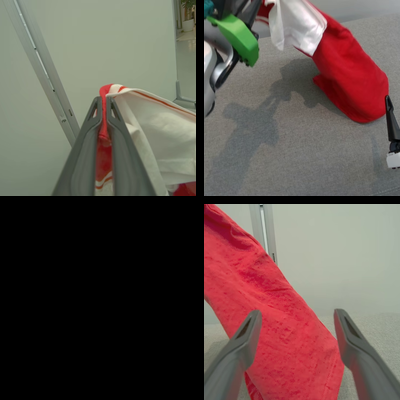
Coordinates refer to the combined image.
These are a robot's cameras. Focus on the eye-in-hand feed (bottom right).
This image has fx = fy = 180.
Tell me how far it is between the spot at (225, 248) and the metal post at (255, 213). A rough figure will do.
Answer:
51 centimeters
Tell me how far it is between the spot at (367, 384) and the spot at (394, 286). A rough figure will do.
Answer:
78 centimeters
Tell me how far it is between the spot at (209, 331) and the spot at (363, 212). A rough figure will do.
Answer:
63 centimeters
Tell me how far it is between the spot at (345, 296) and the spot at (331, 260). A rough figure will do.
Answer:
17 centimeters
What is the depth value of the metal post at (255, 213)? A rough figure will do.
Answer:
63 centimeters
How far is the spot at (394, 286) from me, looking through this camera? A rough figure will do.
Answer:
76 centimeters
Is the spot at (209, 331) more than 20 centimeters from where the picture was taken? Write 1 for yes and 0 for no.
Answer:
1
